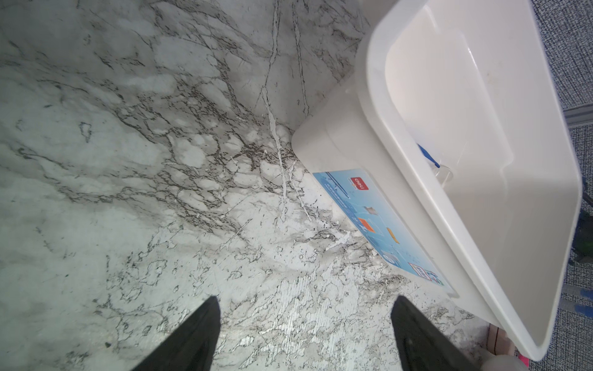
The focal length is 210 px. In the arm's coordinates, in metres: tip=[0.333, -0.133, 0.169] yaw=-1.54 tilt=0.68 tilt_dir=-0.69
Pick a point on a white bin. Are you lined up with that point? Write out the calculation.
White bin: at (449, 87)
Where the gripper would land if it went straight down: (236, 241)
Offset right in the picture ≈ 0.260 m
Offset up in the picture ≈ 0.187 m
Picture right, in the arm's axes = (cos(yaw), sin(yaw)) = (cos(-1.54), sin(-1.54)) = (0.031, -1.000)
Picture up, in the arm's axes = (-sin(yaw), cos(yaw)) = (1.000, 0.031)
Move = offset right × picture right + offset up × picture up = 0.260 × (0.031, -1.000) + 0.187 × (1.000, 0.031) = (0.195, -0.254) m
Goal = tip + move = (0.333, -0.133) + (0.195, -0.254) = (0.528, -0.387) m
Distance to move = √(0.195² + (-0.254)²) = 0.320 m
Lined up (within 0.02 m)? 0.320 ≥ 0.02, so no
